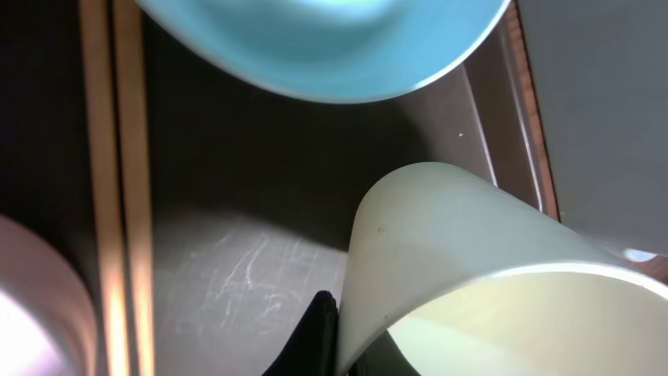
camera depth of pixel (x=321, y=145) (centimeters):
13.6
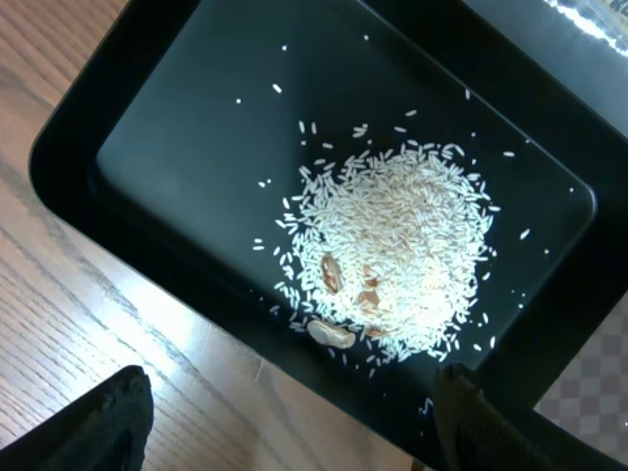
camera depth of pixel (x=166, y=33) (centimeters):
21.2
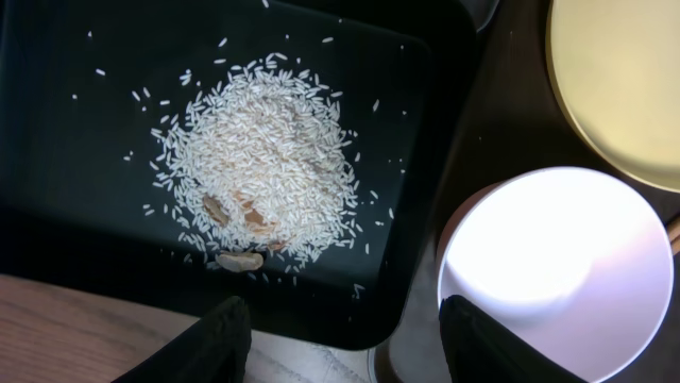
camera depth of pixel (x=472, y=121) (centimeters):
20.6
